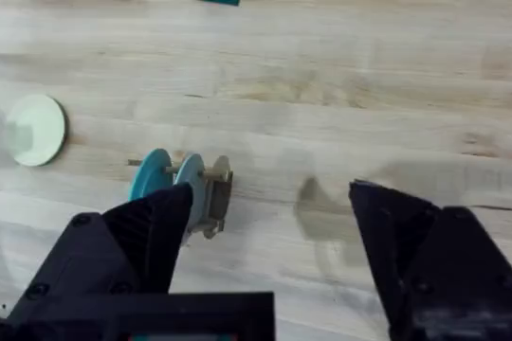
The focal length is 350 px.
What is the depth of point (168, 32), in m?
0.513
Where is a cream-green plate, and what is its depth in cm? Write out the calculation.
Pixel: (34, 128)
Endpoints: (35, 94), (39, 165)
Apparent size = sqrt((39 - 35)^2 + (165 - 94)^2) = 71 px
Actual size ≈ 11.7 cm
Depth = focal length * actual size / apparent size = 350 * 11.7 / 71 = 57.7 cm
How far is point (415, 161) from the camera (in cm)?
41.9
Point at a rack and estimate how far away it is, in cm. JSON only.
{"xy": [217, 193], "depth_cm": 47.7}
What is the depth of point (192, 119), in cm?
49.4
